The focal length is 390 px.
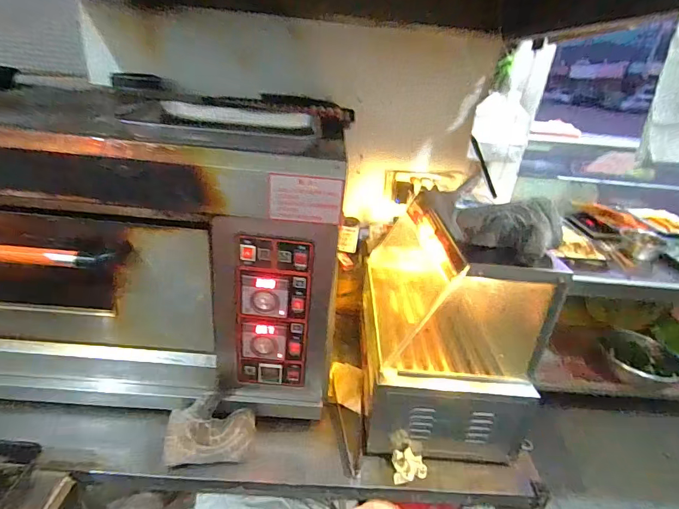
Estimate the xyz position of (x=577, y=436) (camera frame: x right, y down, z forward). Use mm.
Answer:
(1098, 840, 1817)

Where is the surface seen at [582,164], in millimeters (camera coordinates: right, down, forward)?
(1345, -497, 2186)

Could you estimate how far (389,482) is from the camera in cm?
84.4

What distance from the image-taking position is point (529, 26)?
49.36 inches

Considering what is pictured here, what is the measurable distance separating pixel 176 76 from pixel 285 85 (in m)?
0.407

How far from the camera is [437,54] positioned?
1.447 meters

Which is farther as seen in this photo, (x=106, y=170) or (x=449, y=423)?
(x=449, y=423)

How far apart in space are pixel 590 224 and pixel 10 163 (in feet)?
8.369

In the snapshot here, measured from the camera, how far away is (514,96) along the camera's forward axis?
1.364m

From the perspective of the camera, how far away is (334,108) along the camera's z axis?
3.588 ft

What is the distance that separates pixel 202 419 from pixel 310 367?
256 millimetres

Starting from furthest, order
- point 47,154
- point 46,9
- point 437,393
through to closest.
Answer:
point 46,9 > point 437,393 > point 47,154

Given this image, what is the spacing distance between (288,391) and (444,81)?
122.5 centimetres

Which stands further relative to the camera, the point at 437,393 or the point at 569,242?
the point at 569,242

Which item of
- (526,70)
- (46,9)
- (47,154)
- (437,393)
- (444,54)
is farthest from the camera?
(46,9)

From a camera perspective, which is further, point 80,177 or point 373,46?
point 373,46

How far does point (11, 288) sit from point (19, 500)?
44.3cm

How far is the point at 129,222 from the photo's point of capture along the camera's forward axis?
2.466ft

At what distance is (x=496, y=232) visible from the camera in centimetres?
79.2

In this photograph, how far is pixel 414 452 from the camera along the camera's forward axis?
0.877m

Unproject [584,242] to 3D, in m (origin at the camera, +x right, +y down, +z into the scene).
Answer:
(1.164, -0.056, 1.875)

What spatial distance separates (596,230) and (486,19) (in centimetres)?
147.0

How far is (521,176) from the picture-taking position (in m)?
2.390
